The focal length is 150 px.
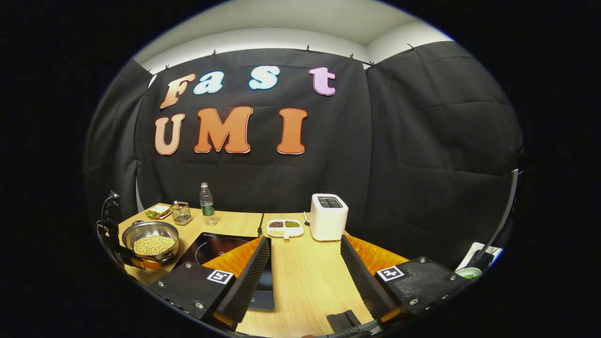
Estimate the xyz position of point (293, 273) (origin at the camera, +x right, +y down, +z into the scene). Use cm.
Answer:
(-2.4, 33.1, 34.3)

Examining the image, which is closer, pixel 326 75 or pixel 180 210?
pixel 180 210

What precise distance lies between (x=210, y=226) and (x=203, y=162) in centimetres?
45.4

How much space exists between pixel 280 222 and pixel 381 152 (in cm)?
80.2

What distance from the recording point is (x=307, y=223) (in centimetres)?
70.2

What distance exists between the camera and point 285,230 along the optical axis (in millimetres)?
618

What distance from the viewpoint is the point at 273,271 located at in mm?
345

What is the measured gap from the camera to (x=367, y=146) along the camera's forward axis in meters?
0.969

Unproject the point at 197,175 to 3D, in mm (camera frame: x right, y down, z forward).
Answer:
(-650, 21, 792)

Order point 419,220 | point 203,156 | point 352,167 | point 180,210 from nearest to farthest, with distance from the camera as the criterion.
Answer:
point 180,210, point 419,220, point 203,156, point 352,167

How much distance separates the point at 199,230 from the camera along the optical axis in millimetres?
519

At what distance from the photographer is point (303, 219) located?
2.491 ft

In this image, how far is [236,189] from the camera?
2.825 ft

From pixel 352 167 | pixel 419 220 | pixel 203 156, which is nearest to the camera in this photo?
pixel 419 220

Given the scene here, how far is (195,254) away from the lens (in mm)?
294

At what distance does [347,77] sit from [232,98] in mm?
865

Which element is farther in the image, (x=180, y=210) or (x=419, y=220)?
(x=419, y=220)

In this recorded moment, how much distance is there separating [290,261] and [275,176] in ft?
1.917

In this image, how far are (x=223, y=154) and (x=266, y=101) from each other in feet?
1.511

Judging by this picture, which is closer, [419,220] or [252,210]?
[419,220]

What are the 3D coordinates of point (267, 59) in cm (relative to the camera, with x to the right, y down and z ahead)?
(-26.3, -98.3, 83.5)

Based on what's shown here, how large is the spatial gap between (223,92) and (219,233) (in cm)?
94.8

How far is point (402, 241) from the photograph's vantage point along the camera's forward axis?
0.688 meters
